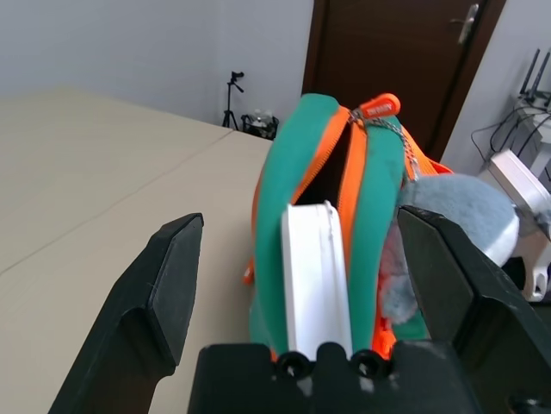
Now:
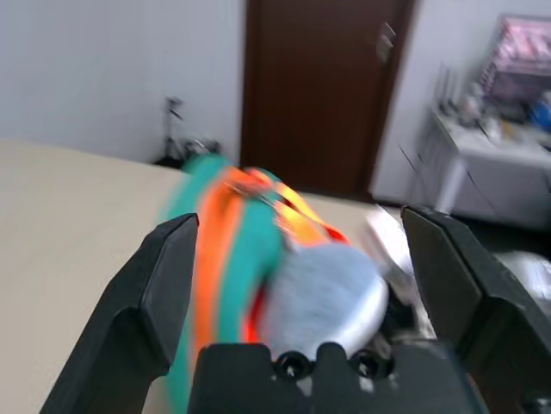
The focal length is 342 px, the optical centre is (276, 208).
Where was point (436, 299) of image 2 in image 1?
on the gripper
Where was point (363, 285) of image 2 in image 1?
[503, 216]
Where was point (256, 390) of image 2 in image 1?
on the gripper
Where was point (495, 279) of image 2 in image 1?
on the gripper
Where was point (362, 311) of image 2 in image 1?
[501, 242]
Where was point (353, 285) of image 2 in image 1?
[492, 215]
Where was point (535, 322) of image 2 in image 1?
on the gripper
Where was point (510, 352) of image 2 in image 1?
on the gripper
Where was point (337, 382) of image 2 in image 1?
on the gripper
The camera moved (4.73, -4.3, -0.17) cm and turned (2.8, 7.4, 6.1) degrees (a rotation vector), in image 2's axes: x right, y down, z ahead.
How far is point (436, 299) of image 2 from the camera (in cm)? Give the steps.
Same point in image 1: it moves with the camera, so can't triangulate
Depth by eye: about 9.6 cm
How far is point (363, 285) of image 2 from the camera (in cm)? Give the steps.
Same point in image 1: (503, 216)
Lens distortion: small
Without the rotation = (503, 216) rotated by (-2.8, -7.4, -6.1) degrees = (445, 211)
Shift in x = 445 - 363 = 82 px
Pixels from centre = 445 - 276 = 169 px
Depth = (focal length * move right - pixels from centre * move ahead) / shift = (342 * 4.73 - 169 * (-0.17)) / 82 = (1617.66 - (-28.73)) / 82 = 1646.39 / 82 = 20.1 cm
